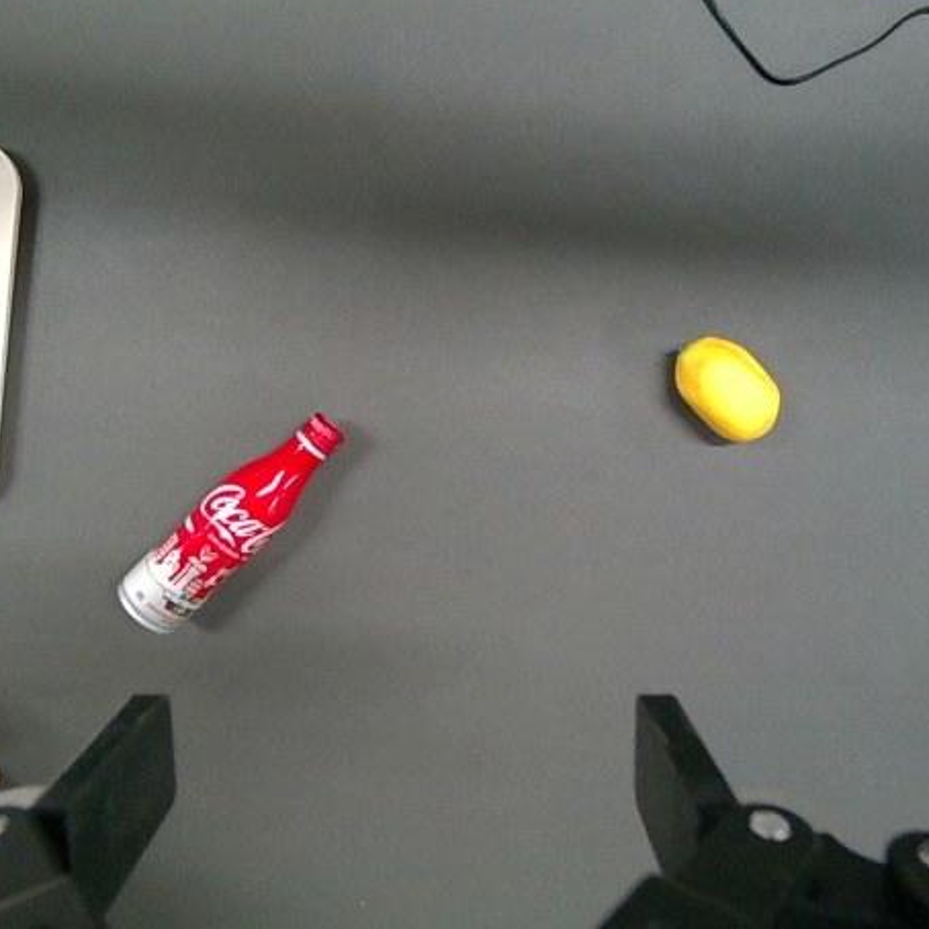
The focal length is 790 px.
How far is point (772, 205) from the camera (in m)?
0.573
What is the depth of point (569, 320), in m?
0.578
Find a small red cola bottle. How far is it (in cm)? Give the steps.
Location: (238, 518)
Edges: (136, 616), (333, 425)
Span in pixels = √((333 - 136)² + (616 - 425)²) = 274 px
Real span ≈ 19.1 cm
Depth = focal length · real span / span in pixels = 790 · 19.1 / 274 = 55.1 cm
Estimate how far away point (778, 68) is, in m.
0.566
